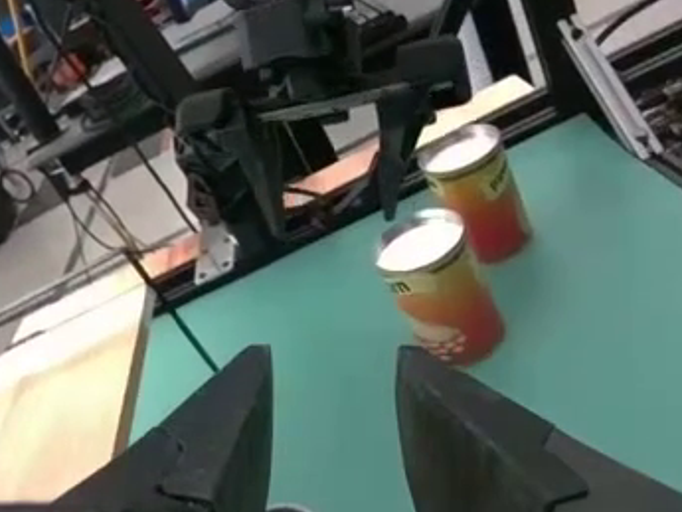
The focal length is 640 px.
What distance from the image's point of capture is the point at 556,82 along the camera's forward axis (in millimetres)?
660

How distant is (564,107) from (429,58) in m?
0.340

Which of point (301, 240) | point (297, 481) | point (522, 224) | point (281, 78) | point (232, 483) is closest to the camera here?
point (232, 483)

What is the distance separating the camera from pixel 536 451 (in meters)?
0.070

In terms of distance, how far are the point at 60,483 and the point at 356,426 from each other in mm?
220

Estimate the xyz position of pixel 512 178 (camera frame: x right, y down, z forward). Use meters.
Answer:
(0.139, -0.063, 0.541)

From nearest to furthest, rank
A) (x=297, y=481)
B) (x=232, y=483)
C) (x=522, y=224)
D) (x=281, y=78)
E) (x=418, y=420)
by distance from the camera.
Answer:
1. (x=232, y=483)
2. (x=418, y=420)
3. (x=281, y=78)
4. (x=297, y=481)
5. (x=522, y=224)

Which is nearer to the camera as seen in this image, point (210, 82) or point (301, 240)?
point (301, 240)

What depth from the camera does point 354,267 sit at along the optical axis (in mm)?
642

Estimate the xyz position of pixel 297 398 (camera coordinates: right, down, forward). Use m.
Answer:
(-0.037, 0.117, 0.526)

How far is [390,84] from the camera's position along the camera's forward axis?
0.393 m

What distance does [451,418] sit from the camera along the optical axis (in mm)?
79

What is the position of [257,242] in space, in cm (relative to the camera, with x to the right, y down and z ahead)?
(-9.4, -1.5, 70.9)

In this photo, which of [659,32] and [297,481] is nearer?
[297,481]

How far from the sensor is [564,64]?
25.45 inches

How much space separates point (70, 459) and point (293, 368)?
0.244 m

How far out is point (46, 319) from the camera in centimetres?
84.4

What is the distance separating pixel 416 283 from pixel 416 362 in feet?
1.130

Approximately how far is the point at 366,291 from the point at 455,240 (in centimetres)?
17.3

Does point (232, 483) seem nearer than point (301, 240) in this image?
Yes

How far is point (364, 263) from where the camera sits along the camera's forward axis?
636 mm

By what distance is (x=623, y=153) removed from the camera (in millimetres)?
603

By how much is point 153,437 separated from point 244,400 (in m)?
0.015
